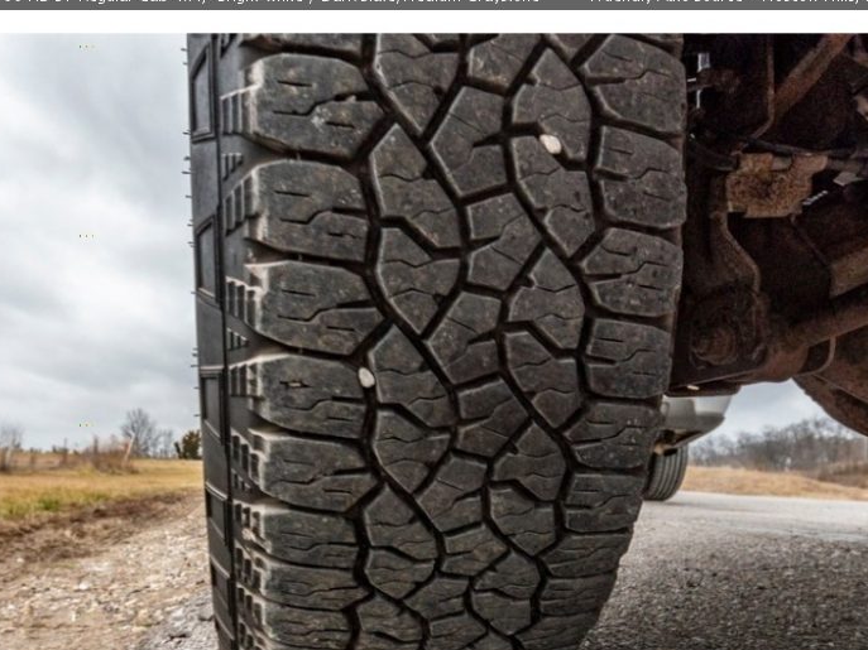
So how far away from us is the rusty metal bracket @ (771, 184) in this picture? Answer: 25 inches.
